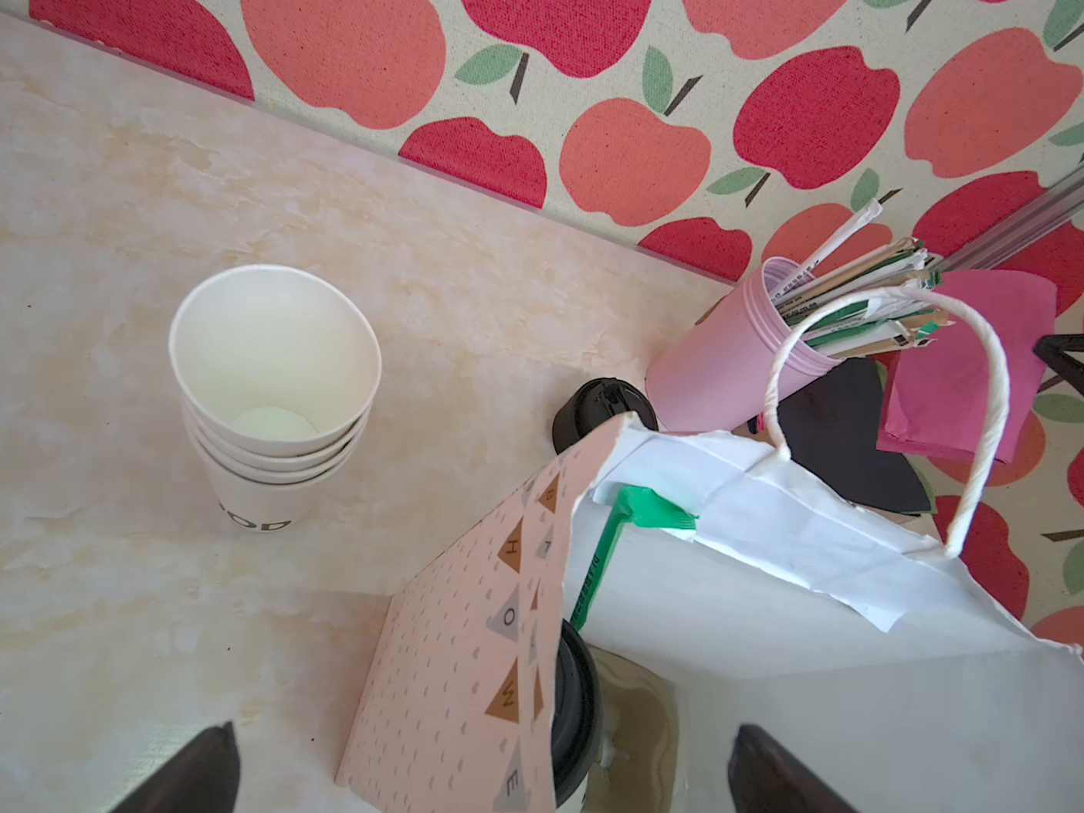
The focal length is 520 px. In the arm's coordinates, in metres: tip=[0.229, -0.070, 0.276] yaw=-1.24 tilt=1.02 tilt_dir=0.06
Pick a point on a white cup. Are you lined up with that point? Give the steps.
White cup: at (274, 349)
Spot straight below the gripper: (302, 751)
Gap right in the picture ≈ -0.057 m
Gap up in the picture ≈ 0.180 m
Picture right, in the arm's axes = (cos(yaw), sin(yaw)) = (cos(-1.24), sin(-1.24)) = (0.325, -0.946)
Picture up, in the arm's axes = (-sin(yaw), cos(yaw)) = (0.946, 0.325)
Move = gap right × picture right + gap up × picture up = -0.057 × (0.325, -0.946) + 0.180 × (0.946, 0.325) = (0.152, 0.112) m
Goal = tip + move = (0.229, -0.070) + (0.152, 0.112) = (0.381, 0.042) m
Length of the move = √(0.152² + 0.112²) = 0.189 m
Lined up (within 0.02 m)? 0.189 ≥ 0.02, so no
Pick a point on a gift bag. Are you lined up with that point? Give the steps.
Gift bag: at (820, 625)
Spot straight below the gripper: (302, 751)
Gap right in the picture ≈ 0.204 m
Gap up in the picture ≈ 0.048 m
Picture right, in the arm's axes = (cos(yaw), sin(yaw)) = (cos(-1.24), sin(-1.24)) = (0.325, -0.946)
Picture up, in the arm's axes = (-sin(yaw), cos(yaw)) = (0.946, 0.325)
Move = gap right × picture right + gap up × picture up = 0.204 × (0.325, -0.946) + 0.048 × (0.946, 0.325) = (0.112, -0.177) m
Goal = tip + move = (0.229, -0.070) + (0.112, -0.177) = (0.341, -0.247) m
Length of the move = √(0.112² + (-0.177)²) = 0.209 m
Lined up (within 0.02 m)? 0.209 ≥ 0.02, so no
